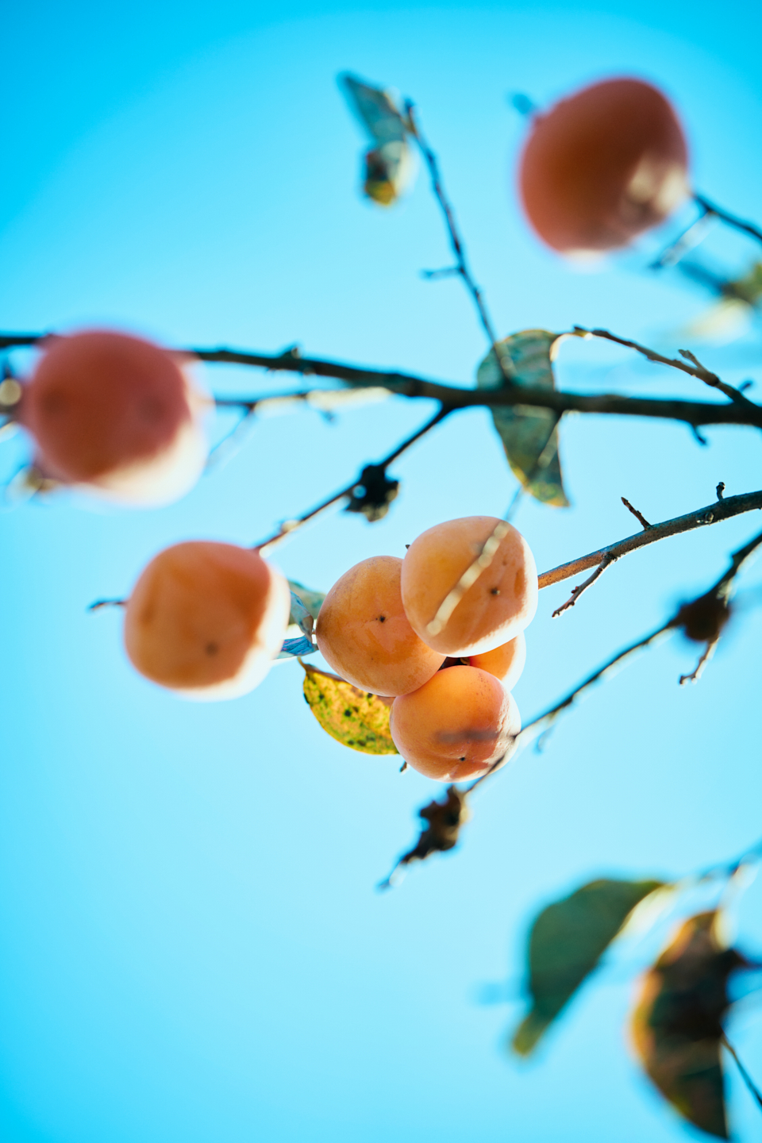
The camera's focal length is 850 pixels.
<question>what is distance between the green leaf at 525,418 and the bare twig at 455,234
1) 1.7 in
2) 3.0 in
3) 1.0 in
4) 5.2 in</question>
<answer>4)</answer>
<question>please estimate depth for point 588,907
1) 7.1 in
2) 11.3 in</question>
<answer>2)</answer>
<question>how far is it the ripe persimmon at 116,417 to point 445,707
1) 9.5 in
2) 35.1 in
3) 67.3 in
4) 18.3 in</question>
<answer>1)</answer>
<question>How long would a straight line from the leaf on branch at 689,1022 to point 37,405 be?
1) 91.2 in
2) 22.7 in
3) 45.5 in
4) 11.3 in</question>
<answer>4)</answer>
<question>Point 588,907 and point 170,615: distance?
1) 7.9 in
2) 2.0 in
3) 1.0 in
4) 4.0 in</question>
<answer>1)</answer>
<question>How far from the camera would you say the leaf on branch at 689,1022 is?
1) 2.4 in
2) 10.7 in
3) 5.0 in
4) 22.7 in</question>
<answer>2)</answer>
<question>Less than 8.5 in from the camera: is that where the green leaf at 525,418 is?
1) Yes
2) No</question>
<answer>2)</answer>
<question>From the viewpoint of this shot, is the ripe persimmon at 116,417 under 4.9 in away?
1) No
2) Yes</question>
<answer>1)</answer>
